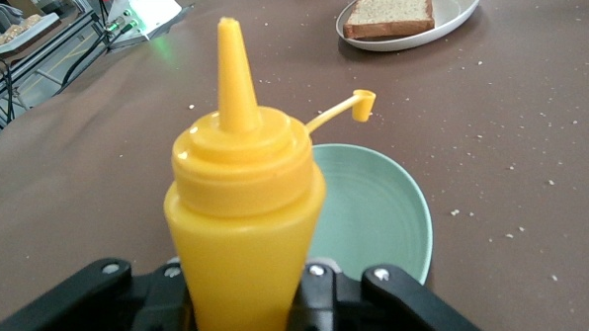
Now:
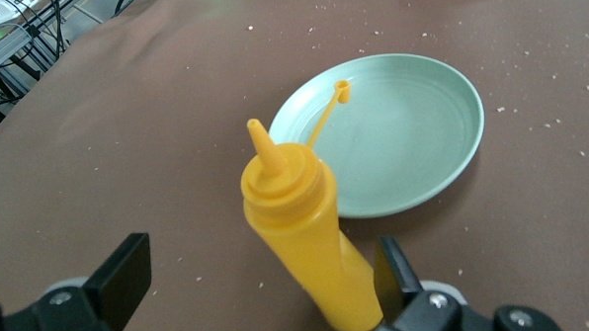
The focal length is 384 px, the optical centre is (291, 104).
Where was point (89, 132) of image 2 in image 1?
[1, 241]
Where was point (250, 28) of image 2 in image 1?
[191, 107]
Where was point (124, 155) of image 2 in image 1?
[32, 274]
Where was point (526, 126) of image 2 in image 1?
[485, 236]
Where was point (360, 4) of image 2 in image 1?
[305, 77]
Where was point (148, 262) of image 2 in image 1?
on the gripper
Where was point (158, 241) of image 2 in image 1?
out of view
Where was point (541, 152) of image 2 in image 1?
[505, 275]
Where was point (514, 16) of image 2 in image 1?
[463, 90]
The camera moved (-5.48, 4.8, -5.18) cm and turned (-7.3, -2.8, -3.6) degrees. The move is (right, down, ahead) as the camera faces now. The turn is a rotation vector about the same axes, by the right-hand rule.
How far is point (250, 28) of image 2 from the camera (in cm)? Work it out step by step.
Same point in image 1: (191, 107)
Lens distortion: small
Corrected for the turn = (191, 107) rotated by (7.3, 2.8, 3.6) degrees = (212, 52)
Parallax in x = 212 - 250 = -38 px
Pixels from centre = 212 - 291 = -79 px
Depth = (focal length * move right - pixels from centre * move ahead) / parallax = (384 * (-5.48) - (-79) * (-5.18)) / (-38) = (-2104.32 - 409.22) / (-38) = -2513.54 / (-38) = 66.1 cm
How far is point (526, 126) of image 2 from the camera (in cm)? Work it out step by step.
Same point in image 1: (485, 236)
Lens distortion: small
Corrected for the turn = (485, 236) rotated by (7.3, 2.8, 3.6) degrees = (494, 198)
Parallax in y = 198 - 126 = 72 px
Pixels from centre = 198 - 104 = 94 px
Depth = (focal length * move down - pixels from centre * move ahead) / parallax = (384 * 4.8 - 94 * (-5.18)) / 72 = (1843.2 - (-486.92)) / 72 = 2330.12 / 72 = 32.4 cm
